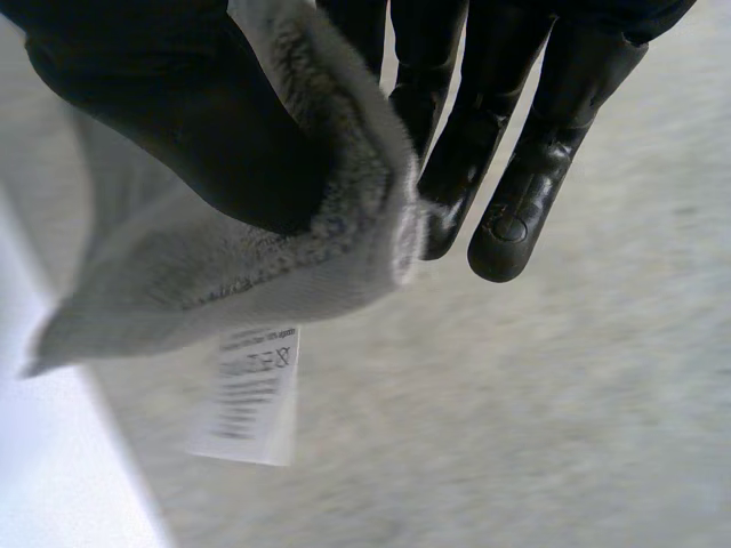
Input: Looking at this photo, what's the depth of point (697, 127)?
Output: 25.8in
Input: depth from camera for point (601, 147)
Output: 24.8in
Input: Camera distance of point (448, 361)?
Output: 24.5in
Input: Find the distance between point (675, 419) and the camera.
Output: 26.5in
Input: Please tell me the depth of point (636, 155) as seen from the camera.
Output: 25.3in
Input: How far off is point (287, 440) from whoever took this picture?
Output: 23.5in
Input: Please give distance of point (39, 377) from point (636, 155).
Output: 33.1in
